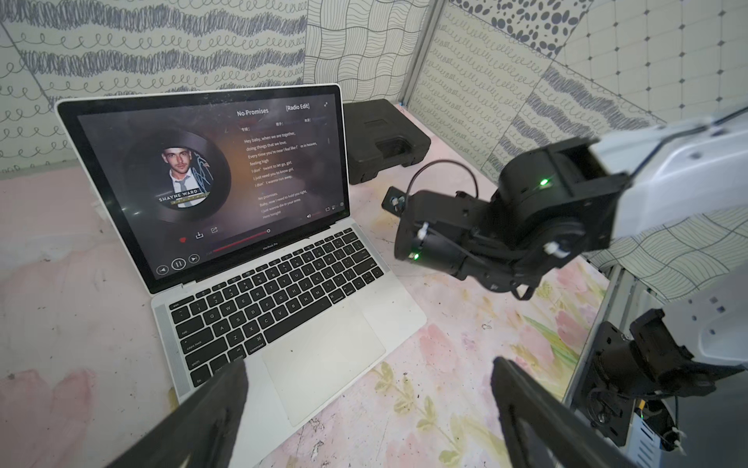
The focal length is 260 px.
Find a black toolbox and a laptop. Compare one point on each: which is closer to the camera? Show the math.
Black toolbox: pixel (385, 142), depth ≈ 57.4 cm
Laptop: pixel (216, 172), depth ≈ 32.4 cm
Compare the depths: 32.4 < 57.4
Closer to the camera: laptop
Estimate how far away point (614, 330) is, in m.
0.485
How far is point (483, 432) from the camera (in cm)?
33.6
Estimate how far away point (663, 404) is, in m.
0.423
